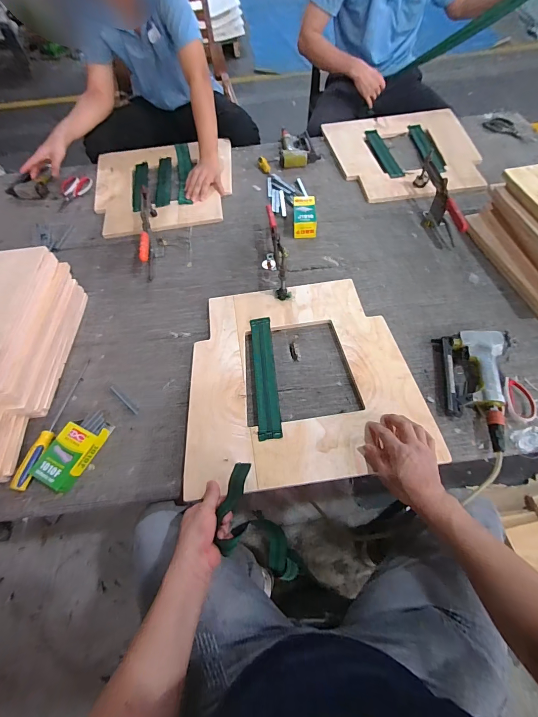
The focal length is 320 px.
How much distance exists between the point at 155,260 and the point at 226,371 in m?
0.429

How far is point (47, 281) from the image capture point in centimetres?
70.1

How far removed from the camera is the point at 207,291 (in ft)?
2.792

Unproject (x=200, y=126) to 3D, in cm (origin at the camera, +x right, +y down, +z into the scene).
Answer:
(-22.4, -75.8, 104.0)

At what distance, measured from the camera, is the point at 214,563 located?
19.06 inches

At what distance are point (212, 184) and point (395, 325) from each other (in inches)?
29.24

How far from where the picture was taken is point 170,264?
89.3 cm

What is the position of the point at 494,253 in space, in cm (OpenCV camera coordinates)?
(57.0, -26.6, 80.6)

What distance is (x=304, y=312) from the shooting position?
776mm

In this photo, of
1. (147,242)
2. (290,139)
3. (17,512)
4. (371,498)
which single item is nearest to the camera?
(17,512)

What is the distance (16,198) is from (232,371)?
102.9 cm

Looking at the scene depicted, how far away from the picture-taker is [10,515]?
60.2 centimetres

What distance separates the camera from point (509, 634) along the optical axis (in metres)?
0.382

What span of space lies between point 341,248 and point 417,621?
0.806m

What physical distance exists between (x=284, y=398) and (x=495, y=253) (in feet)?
2.140

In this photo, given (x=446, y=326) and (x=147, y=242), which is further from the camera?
(x=147, y=242)

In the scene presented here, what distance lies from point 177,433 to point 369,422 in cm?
38.6

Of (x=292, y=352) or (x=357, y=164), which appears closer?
(x=292, y=352)

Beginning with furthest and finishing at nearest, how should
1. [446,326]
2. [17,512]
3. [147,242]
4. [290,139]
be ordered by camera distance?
[290,139] → [147,242] → [446,326] → [17,512]

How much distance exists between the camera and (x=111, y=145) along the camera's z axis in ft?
4.051

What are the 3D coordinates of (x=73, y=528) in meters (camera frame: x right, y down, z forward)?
(-0.627, 0.546, 1.024)

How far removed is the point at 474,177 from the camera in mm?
1010
